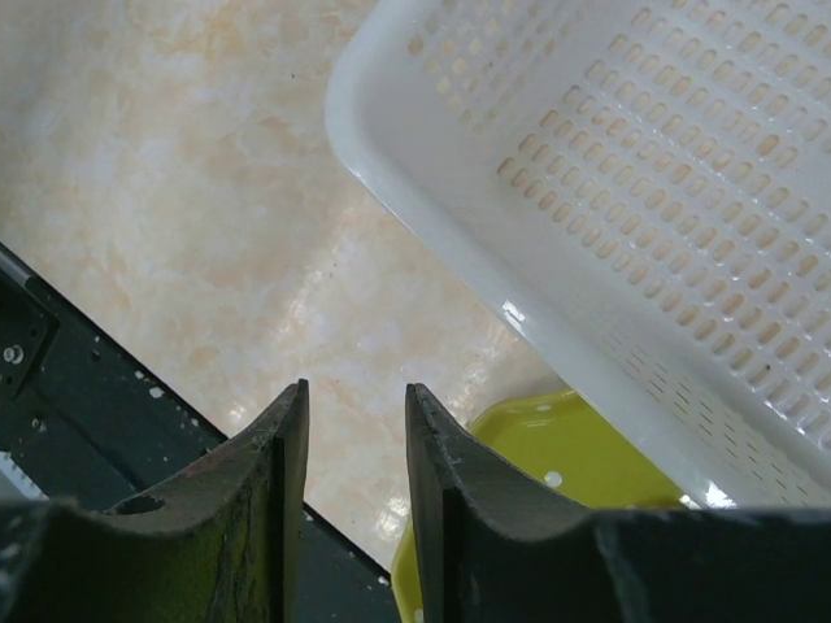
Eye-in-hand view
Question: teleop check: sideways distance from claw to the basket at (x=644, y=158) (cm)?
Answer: Right 13.6 cm

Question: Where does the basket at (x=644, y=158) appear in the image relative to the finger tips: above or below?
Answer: Above

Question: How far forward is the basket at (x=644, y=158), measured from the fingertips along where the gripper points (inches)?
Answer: 5.9 in

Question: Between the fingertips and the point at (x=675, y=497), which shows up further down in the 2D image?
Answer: The point at (x=675, y=497)

